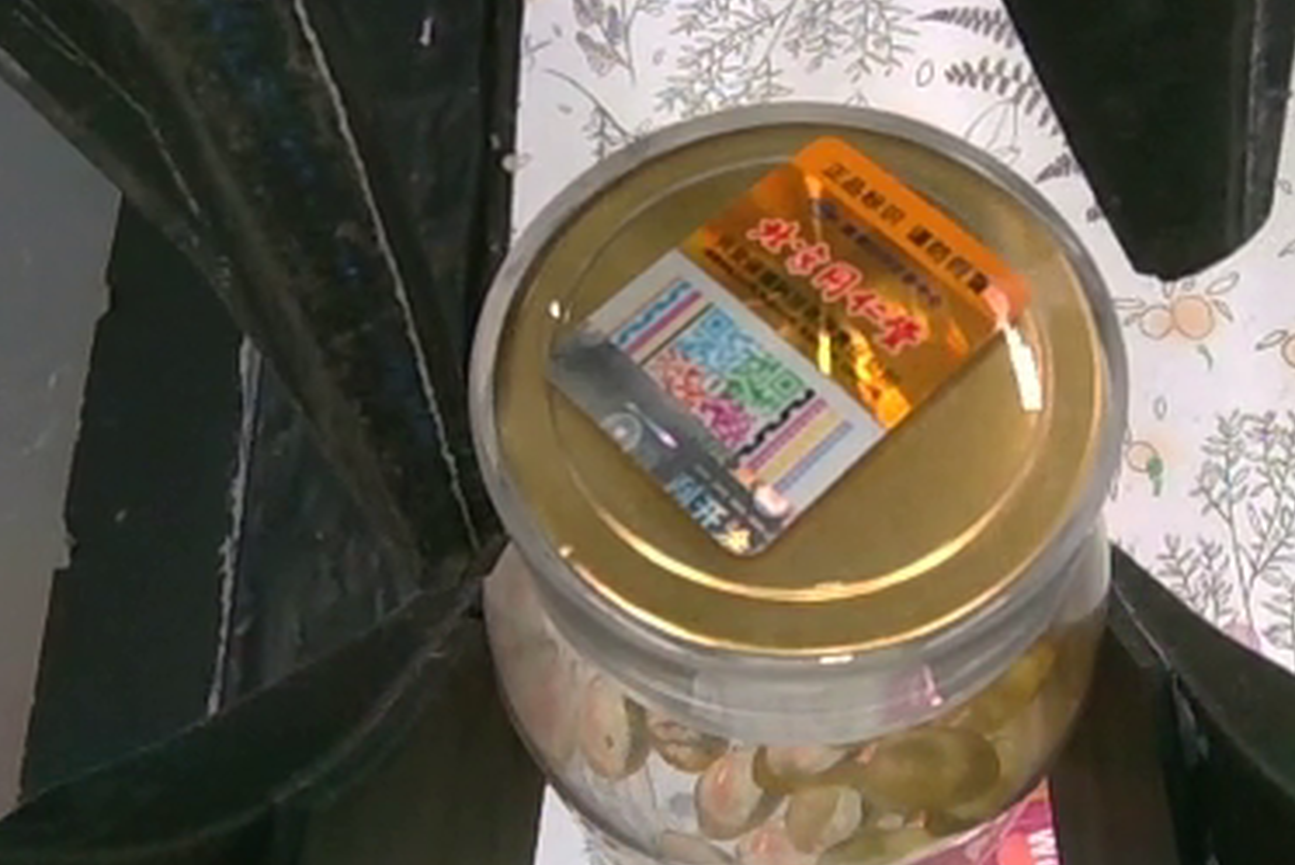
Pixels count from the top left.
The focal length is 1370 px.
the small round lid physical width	1.5 inches
